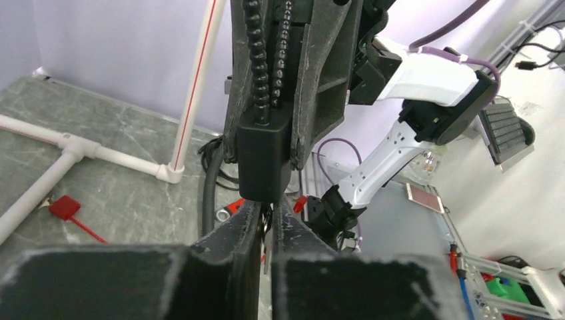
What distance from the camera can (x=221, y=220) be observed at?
60.6 cm

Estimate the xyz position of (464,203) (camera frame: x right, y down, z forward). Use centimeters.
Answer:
(97.8, 22.0, 152.5)

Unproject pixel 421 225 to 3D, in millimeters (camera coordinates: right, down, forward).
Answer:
(438, 200, 898)

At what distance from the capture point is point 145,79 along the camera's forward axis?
0.740m

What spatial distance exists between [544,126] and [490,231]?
0.833 metres

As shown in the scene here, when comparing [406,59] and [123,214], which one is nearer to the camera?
[406,59]

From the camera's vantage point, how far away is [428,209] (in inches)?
38.32

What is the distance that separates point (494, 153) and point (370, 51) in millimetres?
604

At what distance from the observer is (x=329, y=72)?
15.7 cm

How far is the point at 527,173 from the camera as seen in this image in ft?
4.421

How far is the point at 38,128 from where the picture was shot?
0.555 m

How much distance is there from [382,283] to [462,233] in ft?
6.731

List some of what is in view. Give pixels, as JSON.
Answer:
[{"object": "key", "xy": [266, 230]}]

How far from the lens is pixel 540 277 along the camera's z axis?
88.0cm

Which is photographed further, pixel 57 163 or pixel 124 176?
pixel 124 176

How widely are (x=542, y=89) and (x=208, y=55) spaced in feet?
3.778

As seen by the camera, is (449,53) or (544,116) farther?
(544,116)

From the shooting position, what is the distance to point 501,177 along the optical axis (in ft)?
4.503
